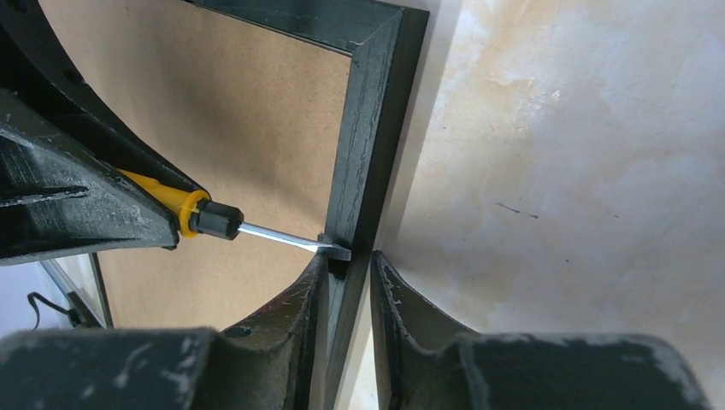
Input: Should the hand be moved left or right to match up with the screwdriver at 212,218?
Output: left
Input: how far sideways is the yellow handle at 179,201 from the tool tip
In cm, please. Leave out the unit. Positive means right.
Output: -6.5
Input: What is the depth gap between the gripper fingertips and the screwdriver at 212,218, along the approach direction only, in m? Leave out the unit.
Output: 0.006
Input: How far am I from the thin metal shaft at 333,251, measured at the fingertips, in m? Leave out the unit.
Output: 0.012
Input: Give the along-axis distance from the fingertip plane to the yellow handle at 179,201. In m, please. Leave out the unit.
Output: 0.011
